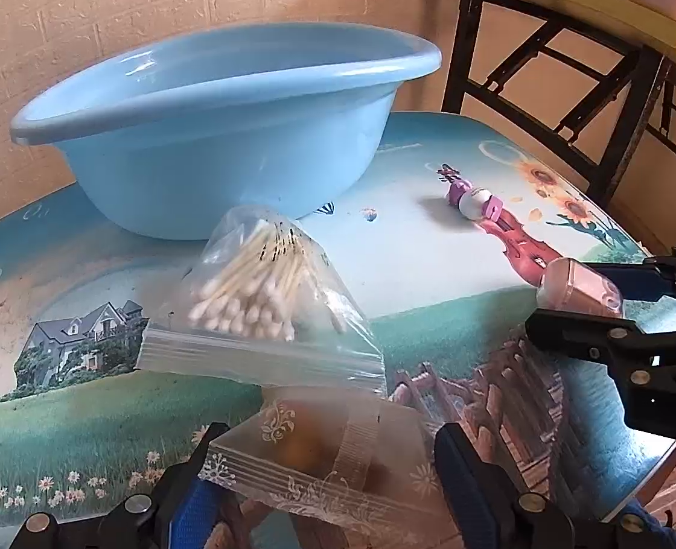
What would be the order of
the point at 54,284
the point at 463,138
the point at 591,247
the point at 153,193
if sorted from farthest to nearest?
the point at 463,138 > the point at 591,247 > the point at 54,284 > the point at 153,193

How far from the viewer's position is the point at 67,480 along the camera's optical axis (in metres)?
0.10

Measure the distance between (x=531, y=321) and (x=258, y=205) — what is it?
0.13 meters

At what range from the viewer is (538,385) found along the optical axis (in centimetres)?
13.6

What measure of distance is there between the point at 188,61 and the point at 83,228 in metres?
0.17

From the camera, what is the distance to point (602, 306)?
0.452ft

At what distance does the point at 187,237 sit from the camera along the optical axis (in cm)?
18.1

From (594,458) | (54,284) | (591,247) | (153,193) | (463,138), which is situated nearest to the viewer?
(594,458)

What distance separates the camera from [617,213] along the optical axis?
4.018ft

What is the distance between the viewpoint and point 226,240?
0.14 meters

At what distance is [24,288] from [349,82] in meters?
0.22

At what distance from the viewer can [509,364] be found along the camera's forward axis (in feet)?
0.47

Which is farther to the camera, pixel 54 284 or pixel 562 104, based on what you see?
pixel 562 104

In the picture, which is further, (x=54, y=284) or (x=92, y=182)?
(x=54, y=284)

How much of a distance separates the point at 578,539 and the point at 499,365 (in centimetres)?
9.3

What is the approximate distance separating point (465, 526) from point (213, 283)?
0.362 ft

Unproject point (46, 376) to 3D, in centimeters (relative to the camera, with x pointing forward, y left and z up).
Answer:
(13.1, 13.8, -4.2)

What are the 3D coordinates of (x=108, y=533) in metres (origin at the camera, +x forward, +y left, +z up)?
(0.053, 0.050, -0.053)

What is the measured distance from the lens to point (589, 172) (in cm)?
42.5

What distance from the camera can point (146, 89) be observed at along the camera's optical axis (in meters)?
0.25

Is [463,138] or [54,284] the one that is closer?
[54,284]

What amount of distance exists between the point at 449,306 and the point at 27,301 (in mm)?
237

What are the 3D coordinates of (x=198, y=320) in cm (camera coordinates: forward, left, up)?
(11.4, 4.5, -1.4)
